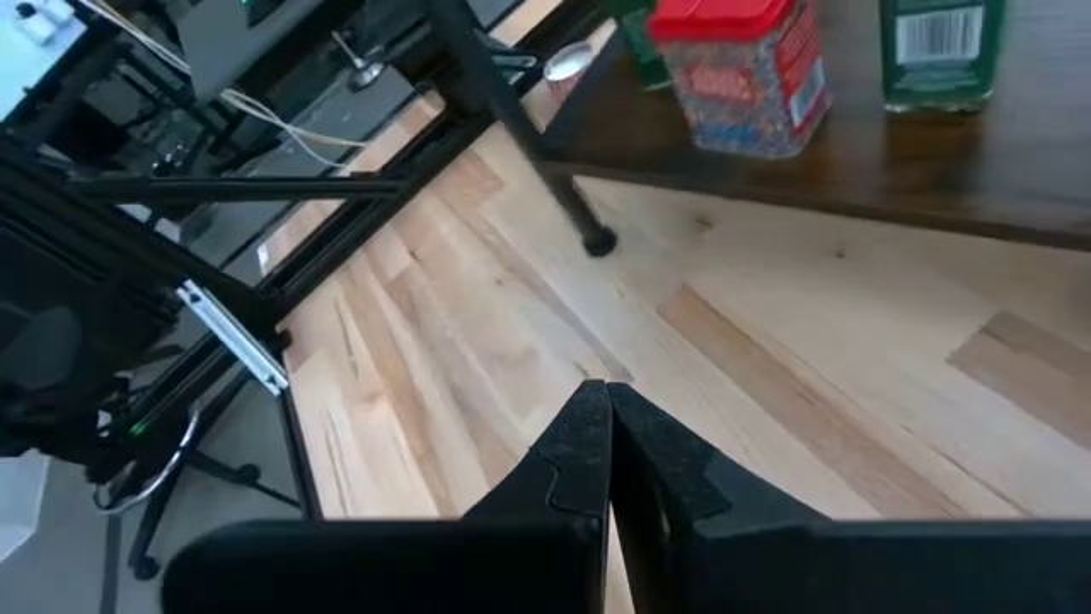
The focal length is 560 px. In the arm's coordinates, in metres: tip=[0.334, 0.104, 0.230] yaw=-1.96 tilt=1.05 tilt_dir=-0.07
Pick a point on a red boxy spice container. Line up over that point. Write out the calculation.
Red boxy spice container: pixel (740, 50)
Spot straight below the gripper: (804, 584)
Gap right in the image ≈ 0.045 m, ignoring height (the point only appears left of the landing spot because of the viewpoint)
Gap up in the image ≈ 0.186 m
Image right, in the arm's axes = (cos(yaw), sin(yaw)) = (cos(-1.96), sin(-1.96)) = (-0.379, -0.925)
Image up, in the arm's axes = (-sin(yaw), cos(yaw)) = (0.925, -0.379)
Move = gap right · image right + gap up · image up = 0.045 · (-0.379, -0.925) + 0.186 · (0.925, -0.379) = (0.155, -0.112) m
Goal = tip + move = (0.334, 0.104) + (0.155, -0.112) = (0.489, -0.008) m
Length of the move = √(0.155² + (-0.112)²) = 0.191 m
Already lined up (within 0.02 m)? 0.191 ≥ 0.02, so no
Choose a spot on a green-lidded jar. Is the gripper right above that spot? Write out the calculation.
Green-lidded jar: pixel (941, 33)
Spot straight below the gripper: (804, 584)
Gap right in the image ≈ 0.122 m
Gap up in the image ≈ 0.181 m
Image right, in the arm's axes = (cos(yaw), sin(yaw)) = (cos(-1.96), sin(-1.96)) = (-0.379, -0.925)
Image up, in the arm's axes = (-sin(yaw), cos(yaw)) = (0.925, -0.379)
Move = gap right · image right + gap up · image up = 0.122 · (-0.379, -0.925) + 0.181 · (0.925, -0.379) = (0.121, -0.181) m
Goal = tip + move = (0.334, 0.104) + (0.121, -0.181) = (0.455, -0.077) m
Length of the move = √(0.121² + (-0.181)²) = 0.218 m
Lined up (within 0.02 m)? 0.218 ≥ 0.02, so no
